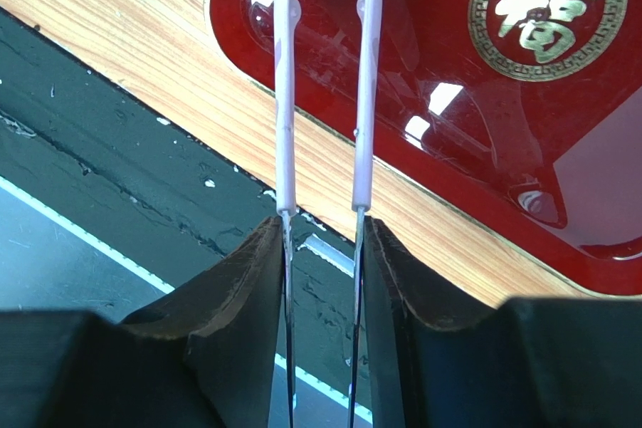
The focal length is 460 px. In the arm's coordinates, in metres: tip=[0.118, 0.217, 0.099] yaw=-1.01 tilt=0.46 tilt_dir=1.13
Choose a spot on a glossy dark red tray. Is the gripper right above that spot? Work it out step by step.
Glossy dark red tray: pixel (581, 83)
Going straight down, the gripper lands at: (357, 143)
Error right in the picture ≈ 0.088 m
Error up in the picture ≈ 0.027 m
Picture right, in the arm's axes = (cos(yaw), sin(yaw)) = (cos(-1.01), sin(-1.01)) = (0.532, -0.847)
Picture up, in the arm's axes = (-sin(yaw), cos(yaw)) = (0.847, 0.532)
Move = error right * picture right + error up * picture up = 0.088 * (0.532, -0.847) + 0.027 * (0.847, 0.532) = (0.070, -0.060) m
New position = tip + move = (0.118, 0.217) + (0.070, -0.060) = (0.188, 0.157) m
Distance to move = sqrt(0.070^2 + (-0.060)^2) = 0.092 m
Lined up (within 0.02 m)? 0.092 >= 0.02, so no
